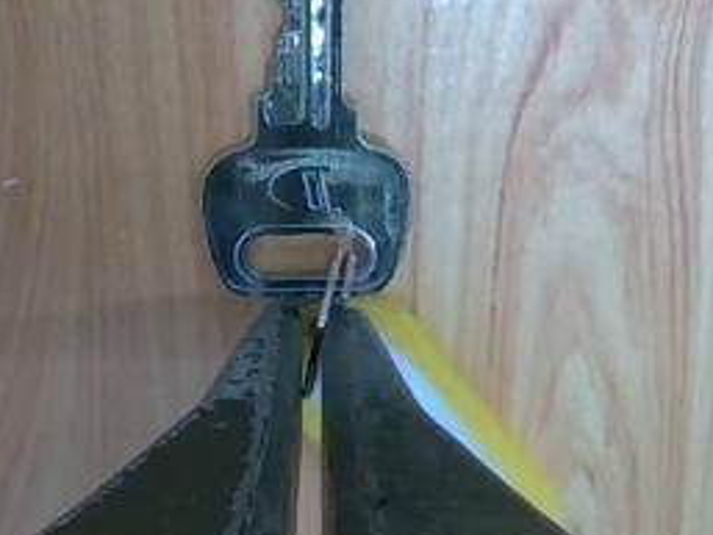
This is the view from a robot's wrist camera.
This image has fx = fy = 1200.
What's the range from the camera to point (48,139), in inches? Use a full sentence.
The distance from the camera to point (48,139) is 5.5 inches.
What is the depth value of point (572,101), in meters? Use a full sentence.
Relative to the camera, point (572,101) sits at a depth of 0.148 meters.
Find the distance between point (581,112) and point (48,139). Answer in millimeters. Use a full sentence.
Point (581,112) and point (48,139) sit about 65 millimeters from each other.
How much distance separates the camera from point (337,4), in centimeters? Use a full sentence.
Looking through the camera, point (337,4) is about 13.7 centimeters away.
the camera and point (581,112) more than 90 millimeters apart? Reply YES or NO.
YES
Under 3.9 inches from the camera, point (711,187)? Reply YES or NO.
NO
